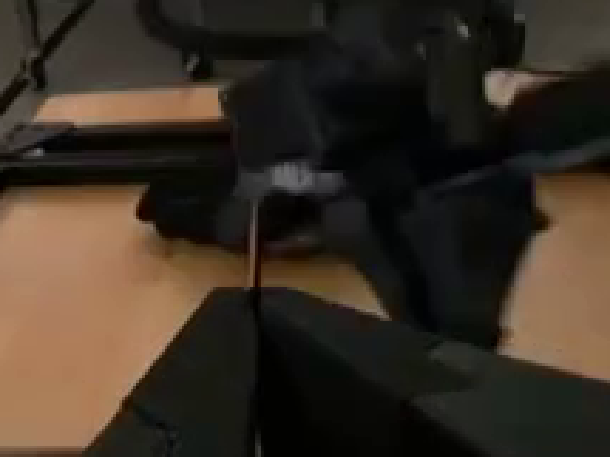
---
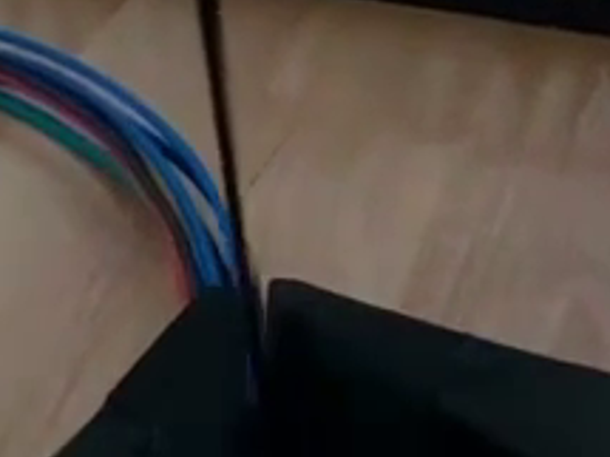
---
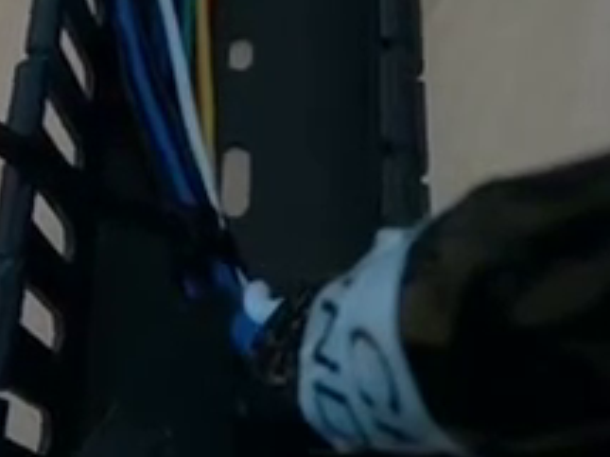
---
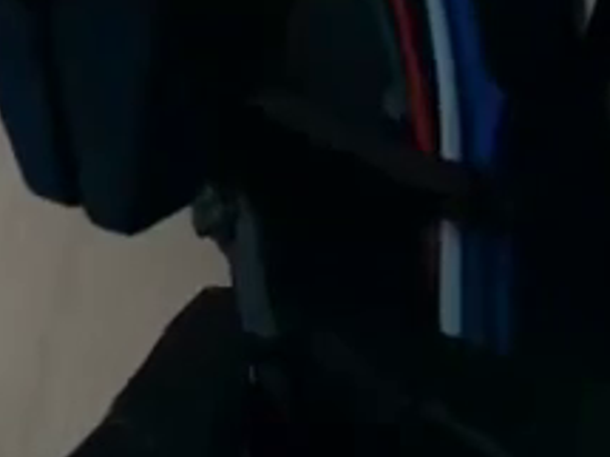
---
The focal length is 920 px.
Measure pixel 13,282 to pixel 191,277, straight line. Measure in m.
I'd say 0.031 meters.

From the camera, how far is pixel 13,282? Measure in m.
Around 0.145 meters.

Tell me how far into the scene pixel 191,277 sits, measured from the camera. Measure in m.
About 0.140 meters.

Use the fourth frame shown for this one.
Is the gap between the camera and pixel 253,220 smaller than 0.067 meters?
No

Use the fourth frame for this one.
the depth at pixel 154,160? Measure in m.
It's 0.066 meters away.

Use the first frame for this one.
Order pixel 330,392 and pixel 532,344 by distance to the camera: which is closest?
Pixel 330,392 is nearer.

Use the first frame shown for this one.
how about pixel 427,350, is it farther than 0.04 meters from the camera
Yes

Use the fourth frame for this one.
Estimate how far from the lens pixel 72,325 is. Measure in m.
Estimated at 0.141 meters.

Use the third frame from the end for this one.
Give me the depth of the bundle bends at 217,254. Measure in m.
0.165 meters, roughly.

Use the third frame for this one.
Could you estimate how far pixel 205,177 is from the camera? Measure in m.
Approximately 0.148 meters.

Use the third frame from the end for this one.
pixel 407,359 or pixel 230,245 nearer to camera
The nearer one is pixel 407,359.

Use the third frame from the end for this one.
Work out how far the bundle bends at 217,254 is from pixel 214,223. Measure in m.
About 0.008 meters.

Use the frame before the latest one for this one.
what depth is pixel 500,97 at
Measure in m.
0.160 meters or so.

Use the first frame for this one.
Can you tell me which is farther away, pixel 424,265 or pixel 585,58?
It's pixel 585,58.

